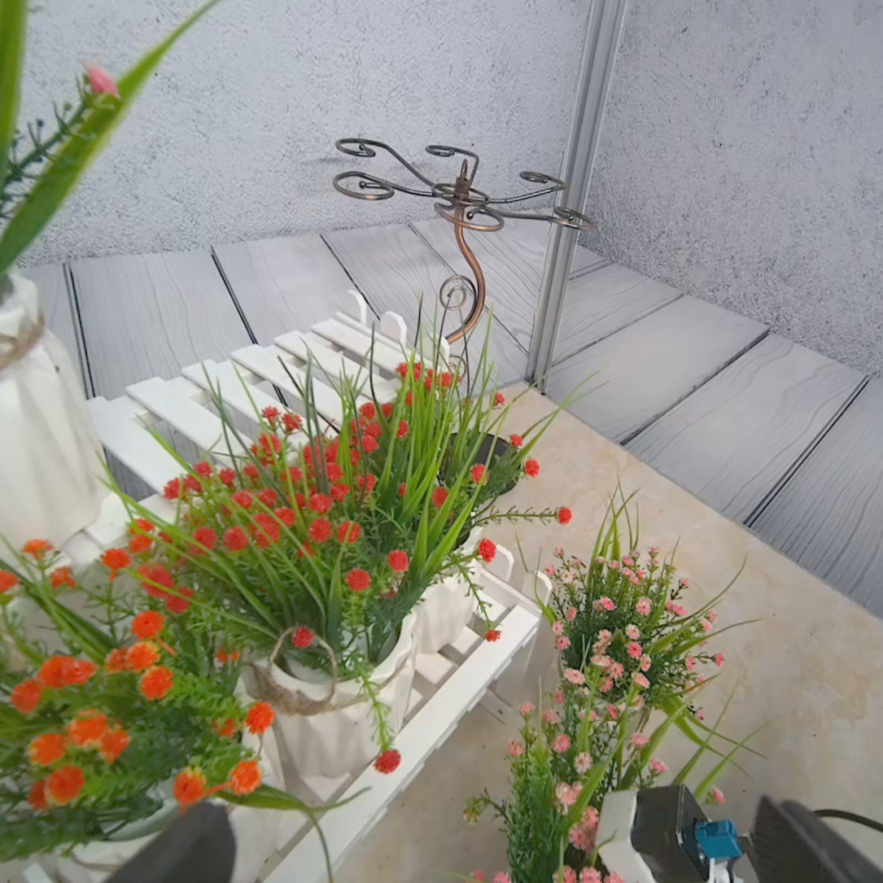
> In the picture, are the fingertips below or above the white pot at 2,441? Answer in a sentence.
In the picture, the fingertips are below the white pot at 2,441.
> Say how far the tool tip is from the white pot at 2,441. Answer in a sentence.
The Euclidean distance from the gripper fingertips to the white pot at 2,441 is 19.2 cm.
